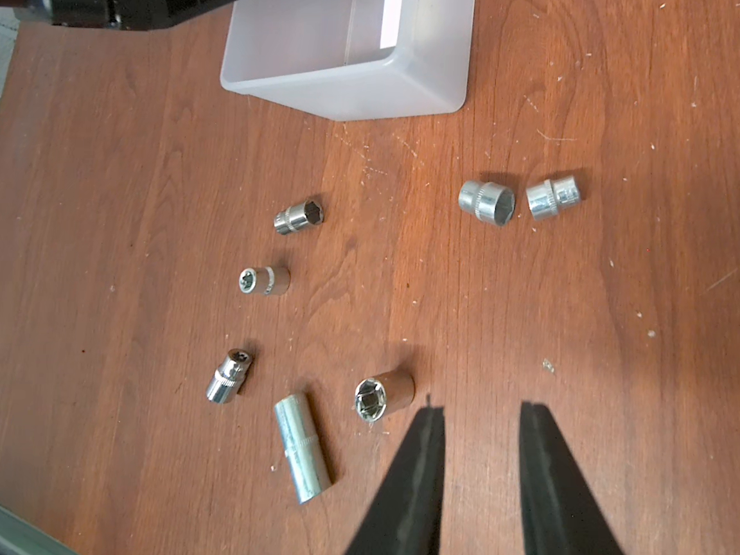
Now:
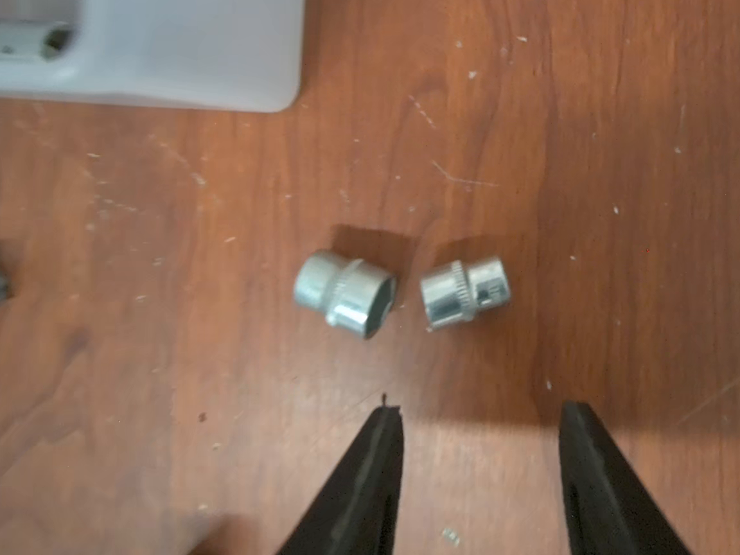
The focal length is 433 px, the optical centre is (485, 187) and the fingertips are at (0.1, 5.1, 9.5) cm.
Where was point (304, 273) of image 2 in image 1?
[463, 189]
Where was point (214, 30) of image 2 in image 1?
[430, 56]
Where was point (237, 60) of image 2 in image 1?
[438, 73]
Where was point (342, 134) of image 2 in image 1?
[487, 121]
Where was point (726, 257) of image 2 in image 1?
[735, 171]
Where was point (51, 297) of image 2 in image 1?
[341, 221]
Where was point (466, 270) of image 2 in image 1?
[552, 184]
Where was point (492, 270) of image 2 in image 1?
[568, 183]
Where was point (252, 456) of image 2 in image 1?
[431, 309]
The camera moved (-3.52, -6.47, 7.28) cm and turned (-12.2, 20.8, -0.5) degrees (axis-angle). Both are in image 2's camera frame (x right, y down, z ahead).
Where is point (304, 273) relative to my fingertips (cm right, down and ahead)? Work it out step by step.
In image 1: (463, 189)
Lens distortion: small
Without the rotation = (463, 189) rotated by (12.2, -20.8, 0.5) degrees = (292, 89)
Parallax in y = 89 - 273 = -184 px
Pixels from centre = 89 - 187 = -98 px
Depth = (focal length * move down - pixels from centre * move ahead) / parallax = (433 * (-6.47) - (-98) * 7.28) / (-184) = (-2801.51 - (-713.44)) / (-184) = -2088.07 / (-184) = 11.3 cm
Right of the camera: about -4.7 cm
Down from the camera: about 2.1 cm
Offset = (right, down, depth) - fingertips = (-4.7, 2.1, 11.3) - (0.1, 5.1, 9.5) = (-4.8, -3.0, 1.8) cm
Is that point where the fingertips would close? no
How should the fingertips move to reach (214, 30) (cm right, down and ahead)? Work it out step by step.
In image 1: (430, 56)
Lens distortion: small, but non-square pixels can throw off triangulation
Depth: about 8.5 cm
Right of the camera: about -5.3 cm
Down from the camera: about -2.9 cm
Offset = (right, down, depth) - fingertips = (-5.3, -2.9, 8.5) - (0.1, 5.1, 9.5) = (-5.4, -8.0, -1.0) cm
Is that point where the fingertips would close? no
